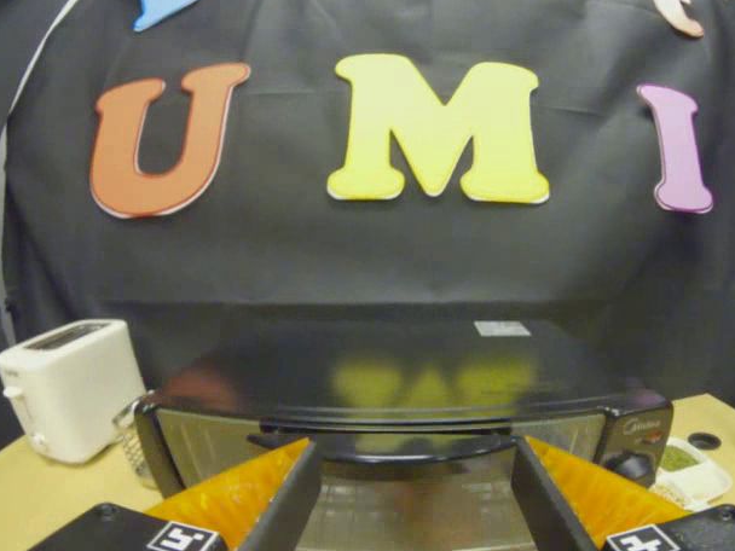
In the real scene, the spot at <606, 382> and the dark handle bar seen at <416, 451> are separated by 5.5 inches, point to point.
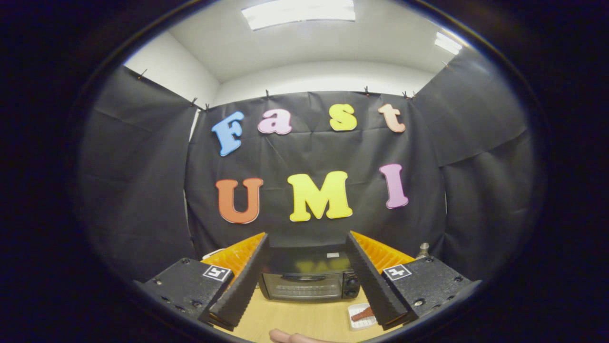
In the real scene, the spot at <406, 76> and the spot at <317, 77> are separated by 53.2 inches, point to point.
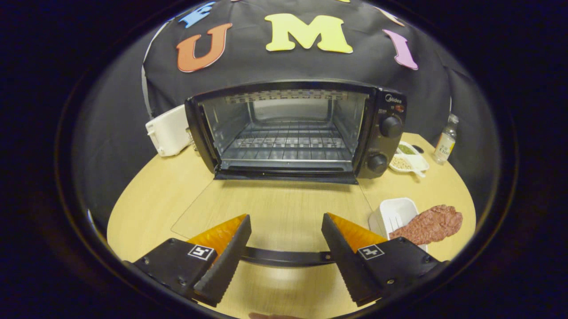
In the real scene, the spot at <307, 230> and the pale wooden worktop seen at <177, 194> are separated by 11.2 inches, point to point.
